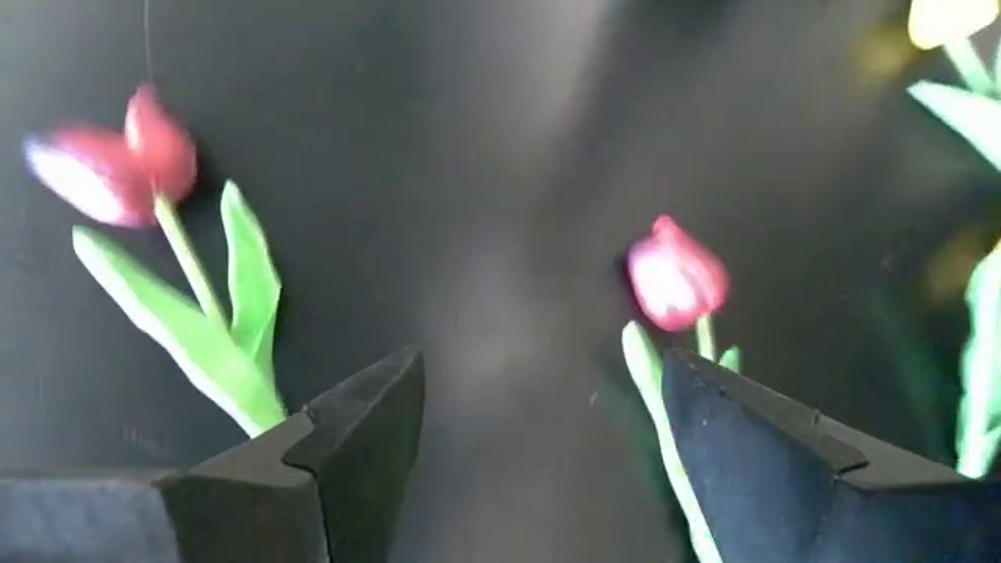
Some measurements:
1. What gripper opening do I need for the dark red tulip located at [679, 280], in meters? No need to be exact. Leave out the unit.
0.05
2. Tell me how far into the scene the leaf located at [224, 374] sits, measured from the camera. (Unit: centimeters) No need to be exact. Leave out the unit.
19
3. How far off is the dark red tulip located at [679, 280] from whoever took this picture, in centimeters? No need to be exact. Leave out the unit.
22
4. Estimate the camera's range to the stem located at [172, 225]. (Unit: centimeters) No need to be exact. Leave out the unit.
20
